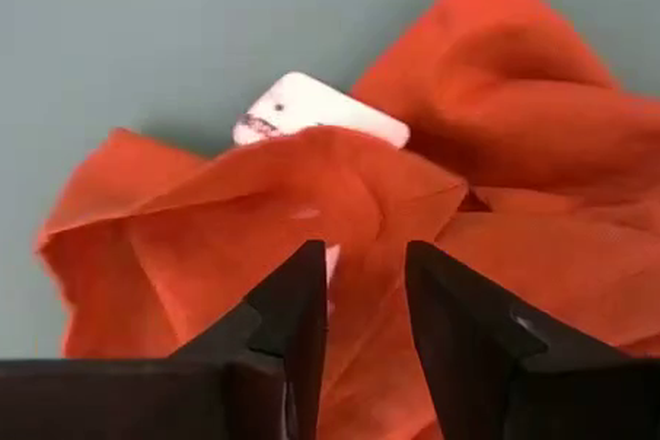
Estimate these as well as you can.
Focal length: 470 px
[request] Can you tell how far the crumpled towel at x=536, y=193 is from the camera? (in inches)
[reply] 5.9 in, roughly.
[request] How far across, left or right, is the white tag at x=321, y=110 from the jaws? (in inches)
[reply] Roughly 0.4 in left for the white tag at x=321, y=110.
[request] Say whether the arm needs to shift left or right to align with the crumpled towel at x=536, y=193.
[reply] Right, judging by the image.
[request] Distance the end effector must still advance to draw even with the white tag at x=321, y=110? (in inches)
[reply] 2.4 in in the pointing direction.
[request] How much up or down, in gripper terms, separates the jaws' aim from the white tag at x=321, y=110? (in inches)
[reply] About 0.9 in up.
